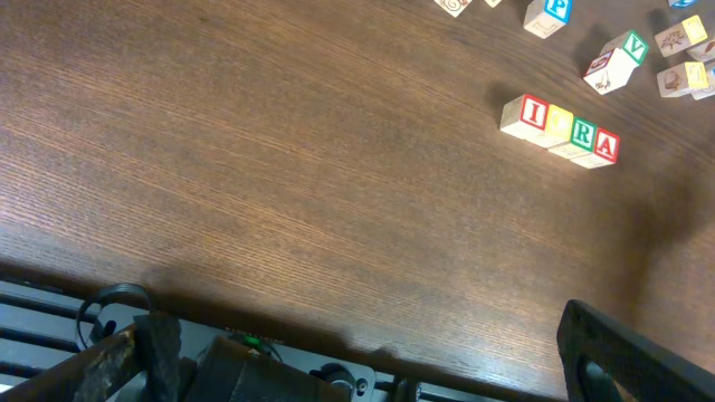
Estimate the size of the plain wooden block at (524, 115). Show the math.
Real span ≈ 4.3 cm
Edges: (520, 138), (528, 95)
Apparent span = sqrt((528 - 520)^2 + (138 - 95)^2) = 44 px
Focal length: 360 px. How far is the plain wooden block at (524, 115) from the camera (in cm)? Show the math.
Depth = focal length * real span / apparent span = 360 * 4.3 / 44 = 35.2 cm
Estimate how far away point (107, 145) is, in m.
0.272
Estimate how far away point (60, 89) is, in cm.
26.7
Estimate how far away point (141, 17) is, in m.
0.287
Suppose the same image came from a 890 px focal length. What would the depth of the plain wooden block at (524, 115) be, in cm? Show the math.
Depth = focal length * real span / apparent span = 890 * 4.3 / 44 = 87.0 cm
